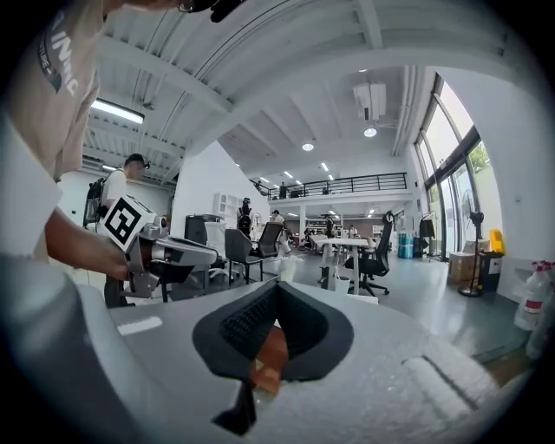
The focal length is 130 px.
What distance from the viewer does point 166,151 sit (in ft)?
7.166

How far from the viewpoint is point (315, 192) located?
5.931 metres

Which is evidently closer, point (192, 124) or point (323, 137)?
point (192, 124)

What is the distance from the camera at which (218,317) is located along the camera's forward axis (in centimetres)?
5.5

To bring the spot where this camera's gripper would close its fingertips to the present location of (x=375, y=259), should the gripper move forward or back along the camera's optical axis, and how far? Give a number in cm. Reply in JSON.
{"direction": "forward", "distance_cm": 130.3}

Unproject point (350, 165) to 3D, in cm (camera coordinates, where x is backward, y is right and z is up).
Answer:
(-492.8, 314.9, 229.2)

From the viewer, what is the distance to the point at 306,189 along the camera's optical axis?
6.119 metres

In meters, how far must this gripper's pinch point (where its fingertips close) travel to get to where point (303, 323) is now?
0.045

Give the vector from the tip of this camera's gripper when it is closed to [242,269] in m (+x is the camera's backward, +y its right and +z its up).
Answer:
(-2.006, -0.575, -0.801)

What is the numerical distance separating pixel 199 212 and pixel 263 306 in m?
3.331

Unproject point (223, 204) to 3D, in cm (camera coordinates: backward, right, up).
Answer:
(-362.7, -154.1, 43.0)

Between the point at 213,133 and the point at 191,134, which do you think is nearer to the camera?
the point at 213,133

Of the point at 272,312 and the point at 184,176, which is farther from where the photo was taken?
the point at 184,176

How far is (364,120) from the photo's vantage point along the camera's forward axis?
10.201 feet

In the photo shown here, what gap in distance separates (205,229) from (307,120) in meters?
4.541

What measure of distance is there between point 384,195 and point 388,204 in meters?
0.506

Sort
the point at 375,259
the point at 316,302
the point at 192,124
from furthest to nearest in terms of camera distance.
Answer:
the point at 192,124, the point at 375,259, the point at 316,302

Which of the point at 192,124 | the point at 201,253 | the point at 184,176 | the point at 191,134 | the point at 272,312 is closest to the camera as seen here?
the point at 272,312

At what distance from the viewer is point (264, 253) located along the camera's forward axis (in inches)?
75.82

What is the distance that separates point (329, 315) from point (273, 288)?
4.8 centimetres

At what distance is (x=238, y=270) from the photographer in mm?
2097

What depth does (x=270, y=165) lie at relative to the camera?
5.834 m

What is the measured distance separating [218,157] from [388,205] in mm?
6348

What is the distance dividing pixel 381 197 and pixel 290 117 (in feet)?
14.185

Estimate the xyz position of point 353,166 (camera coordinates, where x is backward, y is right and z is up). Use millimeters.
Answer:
(-4869, 3231, 2199)

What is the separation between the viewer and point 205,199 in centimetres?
302.9

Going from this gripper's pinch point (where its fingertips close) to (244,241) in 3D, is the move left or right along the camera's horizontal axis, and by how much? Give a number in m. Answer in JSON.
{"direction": "left", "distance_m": 0.364}
